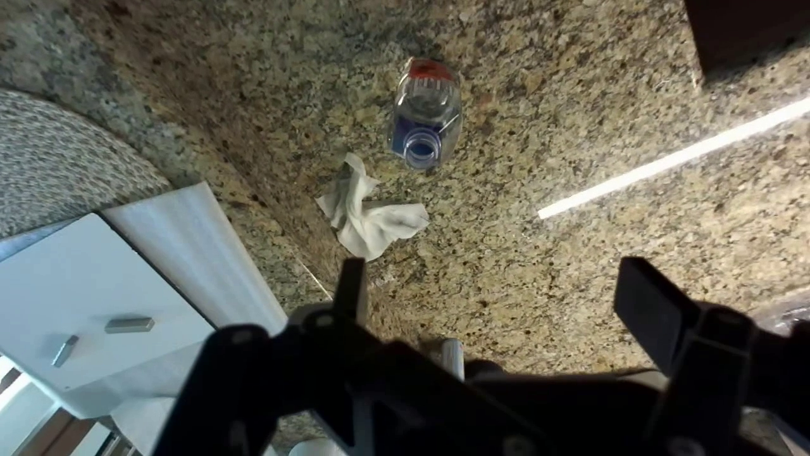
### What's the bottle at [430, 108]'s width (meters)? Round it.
The bottle at [430, 108]: about 0.07 meters.

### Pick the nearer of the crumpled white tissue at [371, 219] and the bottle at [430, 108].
The bottle is closer to the camera.

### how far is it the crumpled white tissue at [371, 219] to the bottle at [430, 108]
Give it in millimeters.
That's roughly 207 millimeters.

